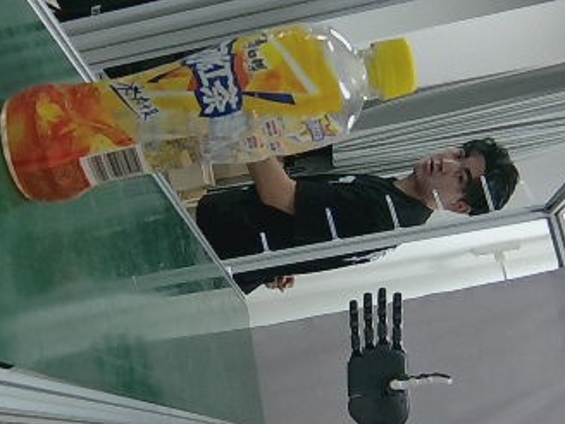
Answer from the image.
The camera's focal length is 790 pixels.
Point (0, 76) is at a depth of 452 mm.
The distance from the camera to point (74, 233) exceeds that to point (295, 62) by 115 mm.
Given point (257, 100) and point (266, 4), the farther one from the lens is point (266, 4).
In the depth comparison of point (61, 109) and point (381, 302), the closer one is point (61, 109).
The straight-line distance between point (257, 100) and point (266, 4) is 383 mm.
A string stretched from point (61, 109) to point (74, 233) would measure 128 mm.
